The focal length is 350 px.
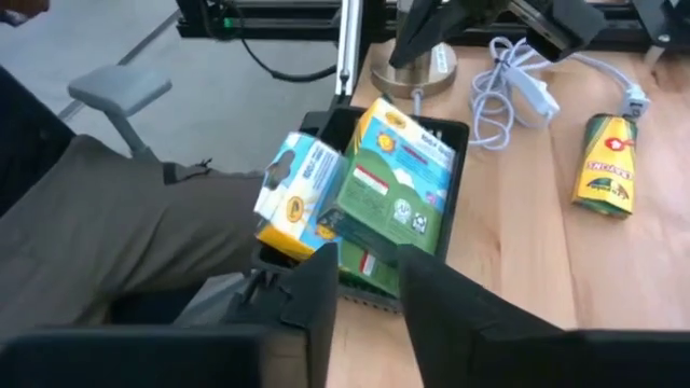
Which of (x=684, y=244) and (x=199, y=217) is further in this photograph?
(x=199, y=217)

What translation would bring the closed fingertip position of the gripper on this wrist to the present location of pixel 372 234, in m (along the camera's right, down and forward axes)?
(0.007, 0.003, 0.092)

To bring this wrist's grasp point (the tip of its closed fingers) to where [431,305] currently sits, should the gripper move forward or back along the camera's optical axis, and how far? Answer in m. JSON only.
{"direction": "back", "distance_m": 0.033}

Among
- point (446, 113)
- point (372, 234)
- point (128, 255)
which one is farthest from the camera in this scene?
point (128, 255)

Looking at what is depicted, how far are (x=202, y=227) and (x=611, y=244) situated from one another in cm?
51.5

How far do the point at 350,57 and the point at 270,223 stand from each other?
0.26m

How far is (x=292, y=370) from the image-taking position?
4.8 centimetres

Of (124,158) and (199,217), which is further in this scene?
(124,158)

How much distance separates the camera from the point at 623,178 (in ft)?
0.88

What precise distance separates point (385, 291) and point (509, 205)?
0.14 meters

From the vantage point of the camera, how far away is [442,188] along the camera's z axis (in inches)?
9.34

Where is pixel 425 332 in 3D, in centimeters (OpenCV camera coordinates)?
(1.9, 3.2, 8.2)

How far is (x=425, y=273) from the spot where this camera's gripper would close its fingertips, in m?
0.03

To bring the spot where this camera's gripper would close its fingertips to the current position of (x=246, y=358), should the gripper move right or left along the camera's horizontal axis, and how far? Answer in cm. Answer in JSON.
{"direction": "left", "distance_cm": 2.0}

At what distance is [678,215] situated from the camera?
10.30 inches

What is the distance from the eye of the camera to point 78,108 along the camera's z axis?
72.68 inches

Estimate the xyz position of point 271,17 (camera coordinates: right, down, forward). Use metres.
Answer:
(-0.101, -0.254, 0.496)

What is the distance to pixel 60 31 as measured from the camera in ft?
7.92

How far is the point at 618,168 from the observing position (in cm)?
27.1

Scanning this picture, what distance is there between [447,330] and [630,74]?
435 mm

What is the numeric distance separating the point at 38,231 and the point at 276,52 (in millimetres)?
1551

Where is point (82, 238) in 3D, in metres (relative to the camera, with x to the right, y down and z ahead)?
(-0.392, 0.064, 0.523)

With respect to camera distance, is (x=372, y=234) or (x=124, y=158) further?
(x=124, y=158)

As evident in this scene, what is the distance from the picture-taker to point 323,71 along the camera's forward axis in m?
0.64

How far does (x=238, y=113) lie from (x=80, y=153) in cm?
112.4

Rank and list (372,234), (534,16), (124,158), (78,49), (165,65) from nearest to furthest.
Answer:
(372,234), (534,16), (124,158), (165,65), (78,49)

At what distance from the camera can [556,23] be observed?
0.22 meters
